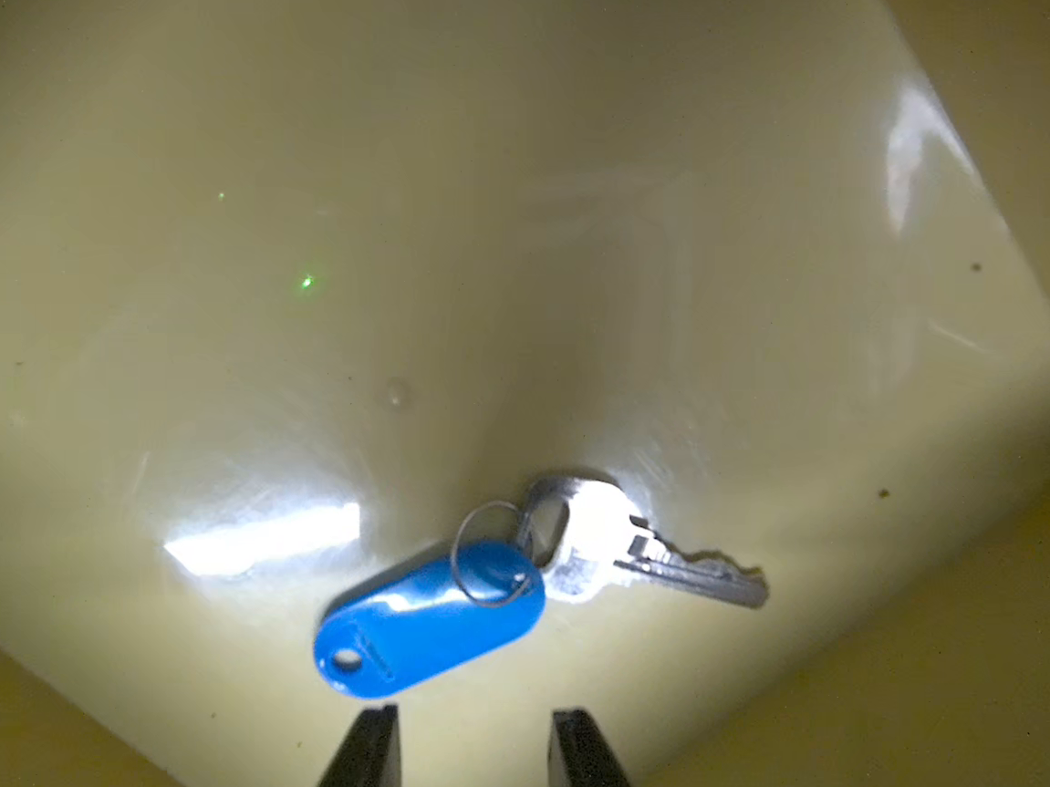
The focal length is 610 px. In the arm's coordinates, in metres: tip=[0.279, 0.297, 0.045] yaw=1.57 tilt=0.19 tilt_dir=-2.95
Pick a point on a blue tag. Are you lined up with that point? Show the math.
Blue tag: at (404, 632)
Where the gripper would land: (498, 631)
Gap right in the image ≈ -0.018 m
Gap up in the image ≈ -0.001 m
Image right, in the arm's axes = (cos(yaw), sin(yaw)) = (cos(1.57), sin(1.57)) = (0.001, 1.000)
Image up, in the arm's axes = (-sin(yaw), cos(yaw)) = (-1.000, 0.001)
Move = gap right · image right + gap up · image up = -0.018 · (0.001, 1.000) + (-0.001) · (-1.000, 0.001) = (0.001, -0.018) m
Target = tip + move = (0.279, 0.297) + (0.001, -0.018) = (0.280, 0.279) m
Distance to move = √(0.001² + (-0.018)²) = 0.018 m
Lined up (within 0.02 m)? 0.018 < 0.02, so yes
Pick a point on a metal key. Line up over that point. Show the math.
Metal key: at (611, 549)
Where the gripper would land: (498, 631)
Gap right in the image ≈ 0.022 m
Gap up in the image ≈ 0.014 m
Image right, in the arm's axes = (cos(yaw), sin(yaw)) = (cos(1.57), sin(1.57)) = (0.001, 1.000)
Image up, in the arm's axes = (-sin(yaw), cos(yaw)) = (-1.000, 0.001)
Move = gap right · image right + gap up · image up = 0.022 · (0.001, 1.000) + 0.014 · (-1.000, 0.001) = (-0.014, 0.022) m
Target = tip + move = (0.279, 0.297) + (-0.014, 0.022) = (0.265, 0.319) m
Distance to move = √((-0.014)² + 0.022²) = 0.026 m
Lined up to begin with (within 0.02 m)? 0.026 ≥ 0.02, so no
